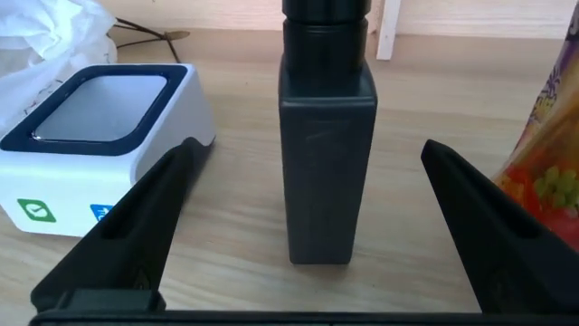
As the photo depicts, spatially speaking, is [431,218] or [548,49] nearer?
[431,218]

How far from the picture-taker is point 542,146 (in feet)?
0.41

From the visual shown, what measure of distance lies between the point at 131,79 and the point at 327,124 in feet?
0.56

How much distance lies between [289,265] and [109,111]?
0.481ft

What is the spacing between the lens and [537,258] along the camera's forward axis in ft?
0.23

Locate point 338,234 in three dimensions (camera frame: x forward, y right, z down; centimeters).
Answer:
(14.2, 2.6, 3.3)

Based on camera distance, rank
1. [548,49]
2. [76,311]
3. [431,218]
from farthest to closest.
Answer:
[548,49]
[431,218]
[76,311]

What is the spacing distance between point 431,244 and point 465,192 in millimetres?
94

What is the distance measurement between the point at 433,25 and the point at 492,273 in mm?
431

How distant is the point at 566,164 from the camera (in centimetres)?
11.3

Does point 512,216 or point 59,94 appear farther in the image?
point 59,94

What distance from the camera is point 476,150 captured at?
0.746 ft

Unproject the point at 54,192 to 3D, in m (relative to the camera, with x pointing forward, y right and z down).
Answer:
(0.161, -0.125, 0.014)

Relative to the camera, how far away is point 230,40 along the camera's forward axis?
459 millimetres

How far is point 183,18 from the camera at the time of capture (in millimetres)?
514

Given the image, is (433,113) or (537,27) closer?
(433,113)

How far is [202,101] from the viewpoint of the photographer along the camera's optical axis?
0.22 metres

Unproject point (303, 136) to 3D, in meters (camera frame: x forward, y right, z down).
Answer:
(0.099, 0.007, -0.010)

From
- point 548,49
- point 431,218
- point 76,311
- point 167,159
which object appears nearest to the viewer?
point 76,311

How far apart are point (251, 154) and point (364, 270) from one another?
0.13 m

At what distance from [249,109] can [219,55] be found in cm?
16.1

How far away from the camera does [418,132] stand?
250mm

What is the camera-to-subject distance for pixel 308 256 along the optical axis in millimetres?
158
